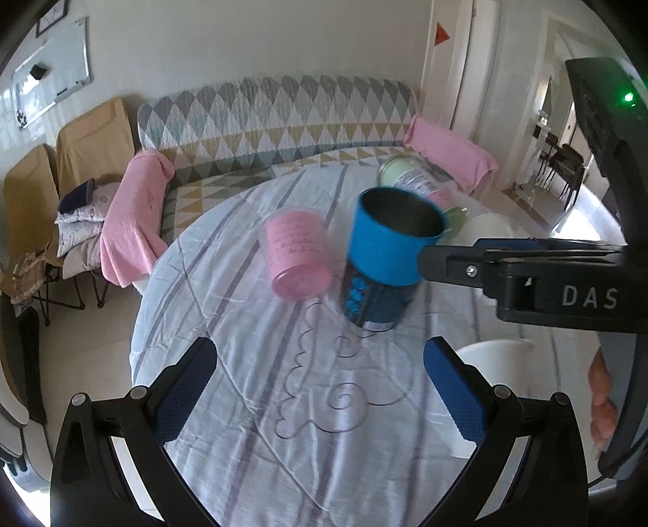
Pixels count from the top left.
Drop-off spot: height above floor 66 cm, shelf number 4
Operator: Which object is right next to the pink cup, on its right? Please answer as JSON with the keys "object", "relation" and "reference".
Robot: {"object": "blue cup", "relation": "next to", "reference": "pink cup"}
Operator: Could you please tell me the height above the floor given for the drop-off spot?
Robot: 66 cm
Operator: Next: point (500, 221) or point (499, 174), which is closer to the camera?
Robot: point (500, 221)
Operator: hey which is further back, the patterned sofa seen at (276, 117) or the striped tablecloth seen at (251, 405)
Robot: the patterned sofa
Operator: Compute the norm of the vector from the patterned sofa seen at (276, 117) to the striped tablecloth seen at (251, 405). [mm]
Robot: 1192 millimetres
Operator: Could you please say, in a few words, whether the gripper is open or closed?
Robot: It is open
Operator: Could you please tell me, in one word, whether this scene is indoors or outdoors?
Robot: Indoors
